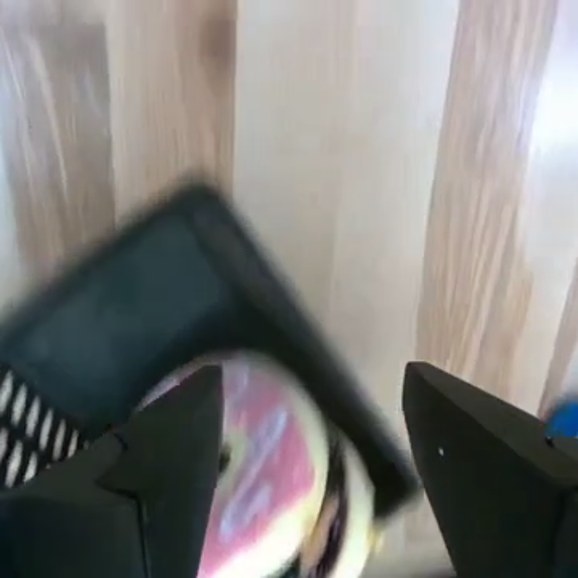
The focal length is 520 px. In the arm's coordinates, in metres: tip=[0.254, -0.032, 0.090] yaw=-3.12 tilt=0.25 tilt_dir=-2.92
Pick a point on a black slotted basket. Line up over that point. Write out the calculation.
Black slotted basket: pixel (103, 347)
Going straight down, the gripper lands at: (250, 286)
Gap right in the image ≈ -0.053 m
Gap up in the image ≈ -0.028 m
Image right, in the arm's axes = (cos(yaw), sin(yaw)) = (cos(-3.12), sin(-3.12)) = (-1.000, -0.022)
Image up, in the arm's axes = (-sin(yaw), cos(yaw)) = (0.022, -1.000)
Move = gap right × image right + gap up × image up = -0.053 × (-1.000, -0.022) + (-0.028) × (0.022, -1.000) = (0.052, 0.029) m
Goal = tip + move = (0.254, -0.032) + (0.052, 0.029) = (0.306, -0.003) m
Length of the move = √(0.052² + 0.029²) = 0.060 m
Lined up before the move (within 0.02 m)? 0.060 ≥ 0.02, so no
